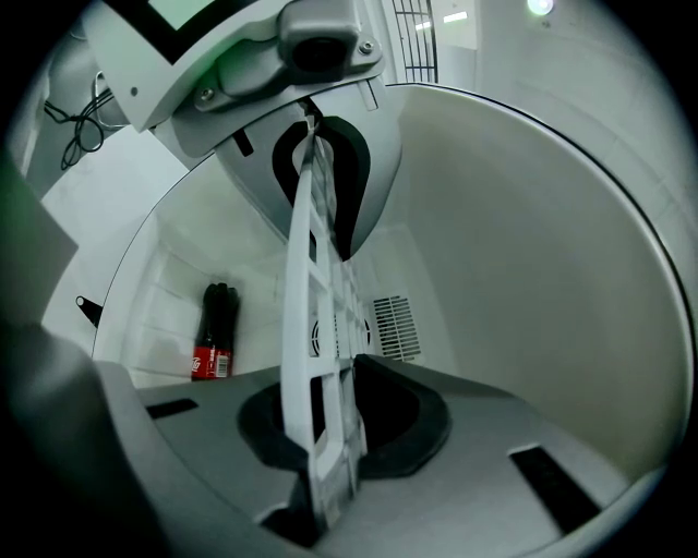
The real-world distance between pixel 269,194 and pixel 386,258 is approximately 20.3 cm.
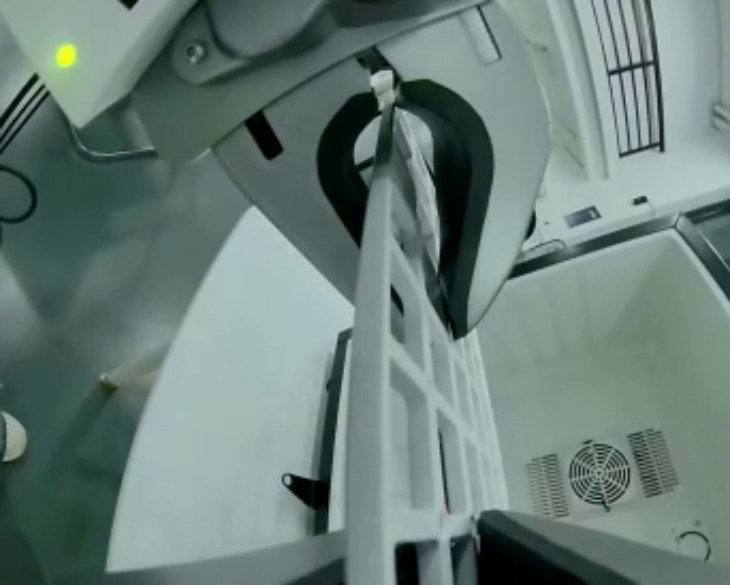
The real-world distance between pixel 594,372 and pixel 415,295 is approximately 42.2 cm.
